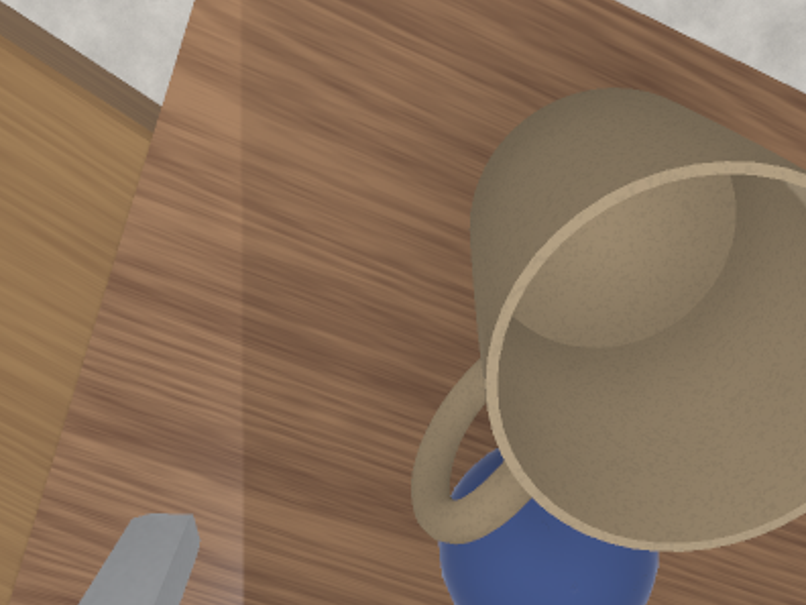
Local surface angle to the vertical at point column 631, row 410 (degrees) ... 2
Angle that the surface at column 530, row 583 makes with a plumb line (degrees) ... 65
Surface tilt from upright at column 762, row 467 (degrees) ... 1
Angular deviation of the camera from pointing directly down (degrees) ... 23
